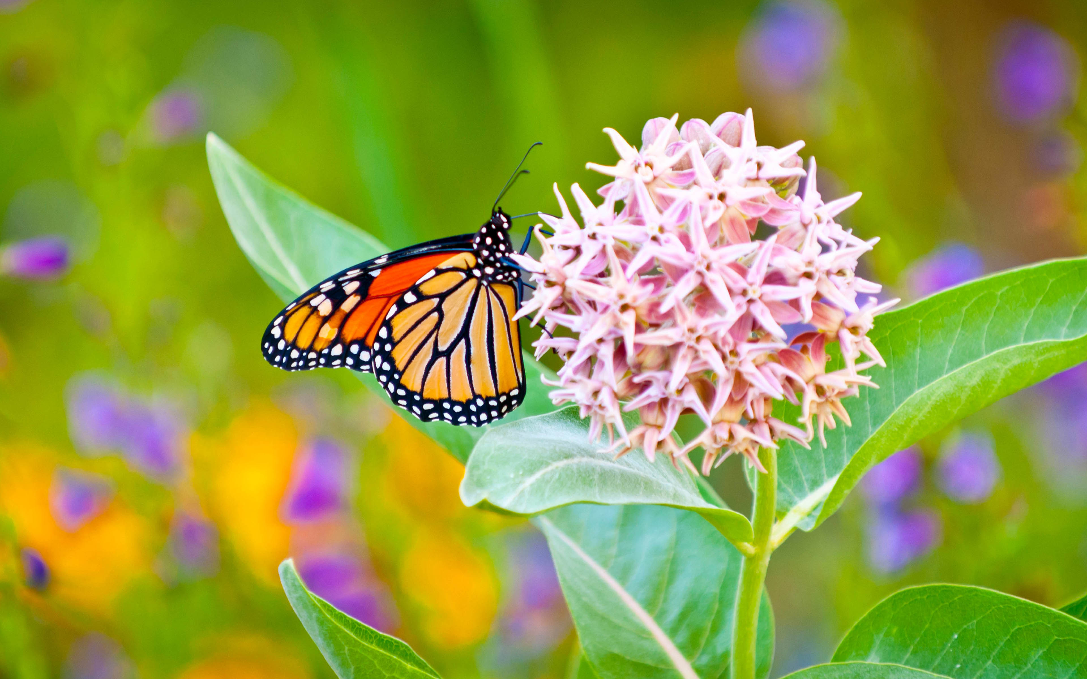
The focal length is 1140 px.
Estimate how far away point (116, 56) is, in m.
0.295
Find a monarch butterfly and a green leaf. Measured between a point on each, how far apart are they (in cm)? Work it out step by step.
Monarch butterfly: at (420, 325), depth ≈ 25.5 cm
Green leaf: at (319, 255), depth ≈ 22.1 cm
Difference in the image plane ≈ 2.1 cm
Depth difference = 25.5 - 22.1 = 3.4 cm
Total distance = √(difference in the image plane² + depth difference²) = √(2.1² + 3.4²) = 4.0 cm
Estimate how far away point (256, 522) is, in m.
0.313
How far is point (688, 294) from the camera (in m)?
0.173
